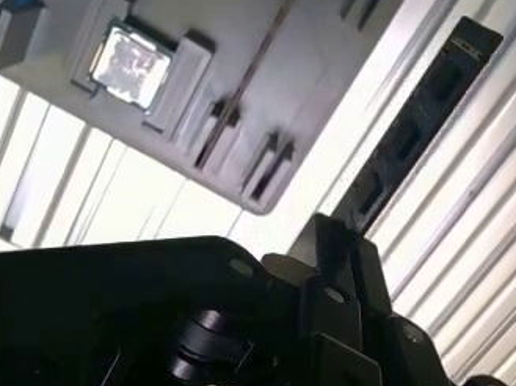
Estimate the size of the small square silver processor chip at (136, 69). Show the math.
Real size ≈ 3.6 cm
Opposite edges: (98, 50), (162, 82)
Size in pixels = √((162 − 98)² + (82 − 50)²) = 72 px
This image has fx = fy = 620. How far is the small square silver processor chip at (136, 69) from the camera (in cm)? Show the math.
Distance from the camera = focal length × real size / size in pixels = 620 × 3.6 / 72 = 31.0 cm
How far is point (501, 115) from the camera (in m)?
0.354
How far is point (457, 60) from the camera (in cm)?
13.6
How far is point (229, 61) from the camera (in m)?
0.333
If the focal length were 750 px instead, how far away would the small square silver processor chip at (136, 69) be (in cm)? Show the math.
Distance from the camera = focal length × real size / size in pixels = 750 × 3.6 / 72 = 37.5 cm
